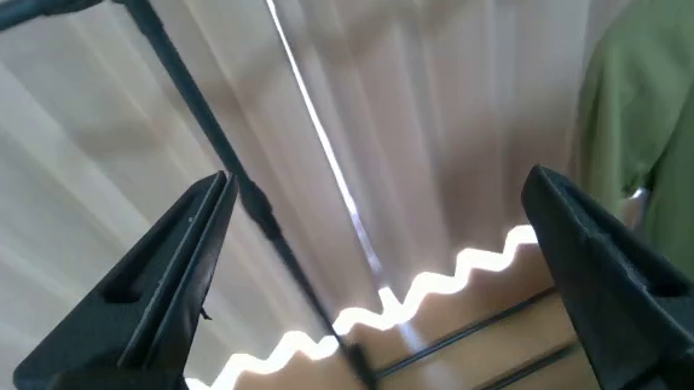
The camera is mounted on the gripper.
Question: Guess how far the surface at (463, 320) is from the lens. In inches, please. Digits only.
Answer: 43.1

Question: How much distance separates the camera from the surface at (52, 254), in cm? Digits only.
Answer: 69.2

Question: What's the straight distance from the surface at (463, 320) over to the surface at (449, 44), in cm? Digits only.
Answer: 75.4

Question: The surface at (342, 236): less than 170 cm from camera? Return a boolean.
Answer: true

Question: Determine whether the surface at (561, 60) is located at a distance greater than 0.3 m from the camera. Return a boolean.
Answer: true

